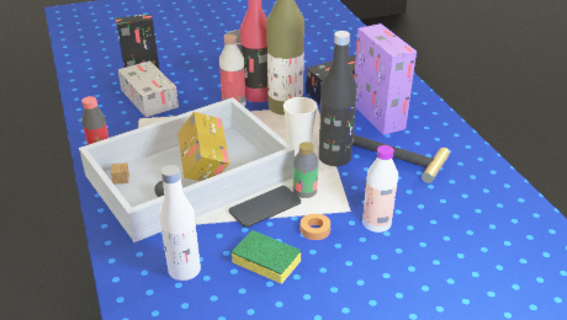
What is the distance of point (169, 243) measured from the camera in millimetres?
1149

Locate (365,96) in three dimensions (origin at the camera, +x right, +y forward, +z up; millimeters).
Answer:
(202, 1631, 155)

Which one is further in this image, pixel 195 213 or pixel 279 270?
pixel 195 213

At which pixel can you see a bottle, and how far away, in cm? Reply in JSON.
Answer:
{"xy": [338, 106], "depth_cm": 139.2}

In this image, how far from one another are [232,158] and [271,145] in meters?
0.102

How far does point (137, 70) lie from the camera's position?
1.725m

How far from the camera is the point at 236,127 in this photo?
159.6 centimetres

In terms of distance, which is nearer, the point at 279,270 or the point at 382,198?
the point at 279,270

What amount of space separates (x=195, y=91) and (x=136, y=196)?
45.5 centimetres

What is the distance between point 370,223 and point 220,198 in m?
0.312

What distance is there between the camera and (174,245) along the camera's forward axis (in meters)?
1.148

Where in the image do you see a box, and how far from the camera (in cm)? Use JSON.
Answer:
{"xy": [202, 147], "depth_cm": 133.8}

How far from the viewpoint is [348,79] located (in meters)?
1.373

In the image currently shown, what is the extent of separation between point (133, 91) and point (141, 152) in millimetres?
240

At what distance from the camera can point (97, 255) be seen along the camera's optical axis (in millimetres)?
1254

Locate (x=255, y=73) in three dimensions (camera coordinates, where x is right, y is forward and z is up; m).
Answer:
(-0.070, 1.666, 0.216)

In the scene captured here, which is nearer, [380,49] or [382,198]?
[382,198]

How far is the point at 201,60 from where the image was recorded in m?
1.901

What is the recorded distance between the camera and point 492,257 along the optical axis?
1.245 meters
